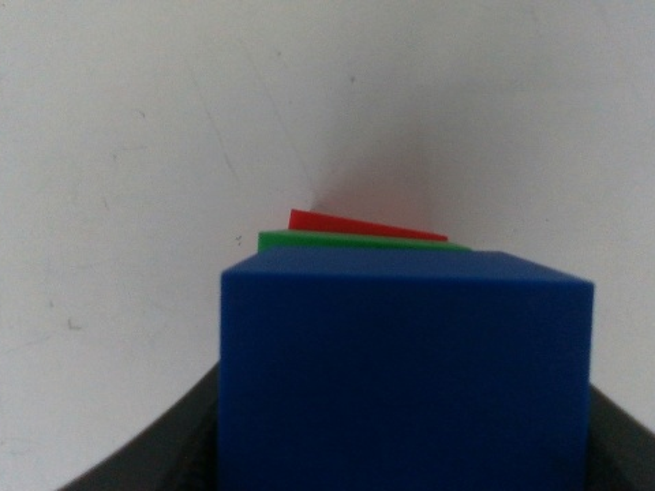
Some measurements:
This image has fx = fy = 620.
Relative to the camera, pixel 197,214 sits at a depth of 24.4 centimetres.
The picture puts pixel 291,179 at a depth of 24.3 centimetres.
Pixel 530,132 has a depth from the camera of 24.1 centimetres.
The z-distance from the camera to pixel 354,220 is 24.2 centimetres.
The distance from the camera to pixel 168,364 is 24.3 centimetres.
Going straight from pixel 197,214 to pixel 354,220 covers 6.2 centimetres.
